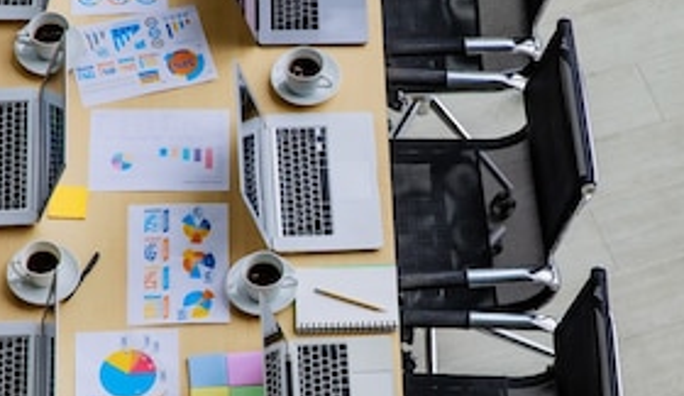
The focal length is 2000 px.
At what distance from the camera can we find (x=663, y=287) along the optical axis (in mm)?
5540

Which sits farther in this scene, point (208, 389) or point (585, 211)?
point (585, 211)

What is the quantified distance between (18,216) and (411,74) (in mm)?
1124

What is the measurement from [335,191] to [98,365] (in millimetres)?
697

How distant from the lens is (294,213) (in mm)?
4629

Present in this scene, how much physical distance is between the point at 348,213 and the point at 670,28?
1.77m

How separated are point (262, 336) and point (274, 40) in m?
0.83

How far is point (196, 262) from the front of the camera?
179 inches

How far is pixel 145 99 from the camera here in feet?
15.6

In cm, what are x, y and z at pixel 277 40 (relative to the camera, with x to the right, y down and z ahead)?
(-16, -38, 490)

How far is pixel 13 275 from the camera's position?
14.7ft

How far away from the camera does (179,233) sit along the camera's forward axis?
458 cm

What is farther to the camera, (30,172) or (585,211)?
(585,211)

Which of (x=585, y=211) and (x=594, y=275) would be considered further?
(x=585, y=211)

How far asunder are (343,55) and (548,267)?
0.72 m

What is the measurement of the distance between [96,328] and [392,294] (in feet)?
2.17

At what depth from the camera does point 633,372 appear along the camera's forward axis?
5407 mm

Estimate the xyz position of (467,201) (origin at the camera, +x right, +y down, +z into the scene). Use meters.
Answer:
(0.32, 0.01, 5.06)

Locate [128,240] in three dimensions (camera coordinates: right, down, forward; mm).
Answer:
(-484, 97, 4560)

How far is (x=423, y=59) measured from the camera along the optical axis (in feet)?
17.5

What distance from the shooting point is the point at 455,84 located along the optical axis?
16.8 feet
